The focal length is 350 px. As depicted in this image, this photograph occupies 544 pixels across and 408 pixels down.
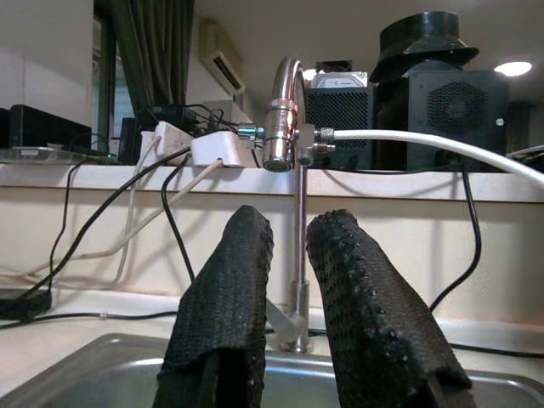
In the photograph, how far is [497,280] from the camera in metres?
0.45

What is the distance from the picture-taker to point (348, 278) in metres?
0.07

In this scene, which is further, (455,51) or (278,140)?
(455,51)

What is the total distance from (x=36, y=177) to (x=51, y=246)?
0.11 meters

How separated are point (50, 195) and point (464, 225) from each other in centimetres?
63.3

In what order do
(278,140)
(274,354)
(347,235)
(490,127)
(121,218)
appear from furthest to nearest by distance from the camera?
(121,218), (490,127), (274,354), (278,140), (347,235)

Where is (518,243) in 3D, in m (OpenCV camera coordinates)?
(0.320, 0.058, 0.441)

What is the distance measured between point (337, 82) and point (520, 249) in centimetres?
36.7

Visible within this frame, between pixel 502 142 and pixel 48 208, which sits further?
pixel 48 208

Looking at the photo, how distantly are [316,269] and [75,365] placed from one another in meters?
0.41

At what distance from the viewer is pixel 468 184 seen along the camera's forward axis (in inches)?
15.98

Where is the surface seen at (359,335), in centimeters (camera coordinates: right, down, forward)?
(1.6, 2.5, 6.3)

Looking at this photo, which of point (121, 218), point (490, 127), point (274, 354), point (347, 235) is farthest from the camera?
point (121, 218)

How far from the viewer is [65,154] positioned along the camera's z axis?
50.7cm

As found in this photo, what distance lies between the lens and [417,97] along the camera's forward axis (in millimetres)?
497

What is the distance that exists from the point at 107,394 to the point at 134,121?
0.41 metres

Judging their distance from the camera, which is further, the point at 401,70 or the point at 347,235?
the point at 401,70

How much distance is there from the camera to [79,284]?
1.826 feet

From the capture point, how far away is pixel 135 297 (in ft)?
1.74

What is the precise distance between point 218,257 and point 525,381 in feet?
1.50

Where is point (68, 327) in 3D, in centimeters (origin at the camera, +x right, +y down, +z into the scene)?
(-29.0, 18.3, 48.2)

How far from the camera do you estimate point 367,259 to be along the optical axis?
7.2cm

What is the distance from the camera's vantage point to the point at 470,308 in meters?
0.46
